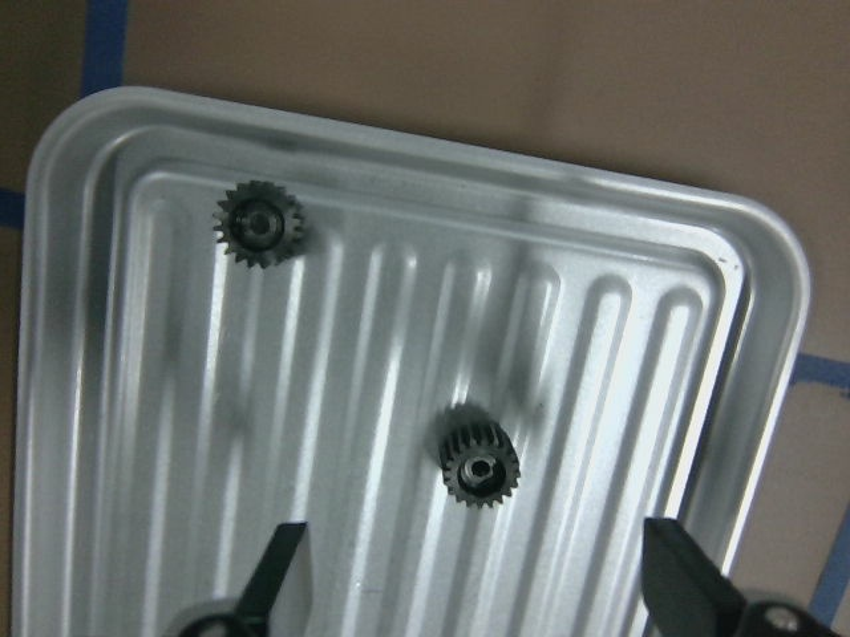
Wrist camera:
**Would the tool's pointing direction hit within 5 centimeters of the ribbed silver tray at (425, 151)? Reply YES or NO.**
NO

**What depth does the camera see the ribbed silver tray at? Answer in cm. Number only.**
15.1

